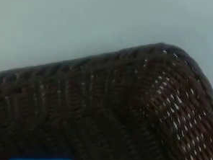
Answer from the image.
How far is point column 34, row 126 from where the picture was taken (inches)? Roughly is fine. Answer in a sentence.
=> In camera coordinates, point column 34, row 126 has a depth of 16 in.
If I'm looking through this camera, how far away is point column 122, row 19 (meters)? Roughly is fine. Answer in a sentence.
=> From the viewpoint of this photo, point column 122, row 19 is 0.51 m away.
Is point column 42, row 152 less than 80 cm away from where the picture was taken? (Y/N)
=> Y
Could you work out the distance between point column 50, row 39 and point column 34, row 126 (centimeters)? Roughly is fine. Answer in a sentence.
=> The segment joining point column 50, row 39 and point column 34, row 126 has a length of 11 cm.
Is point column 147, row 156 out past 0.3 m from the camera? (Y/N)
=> Y
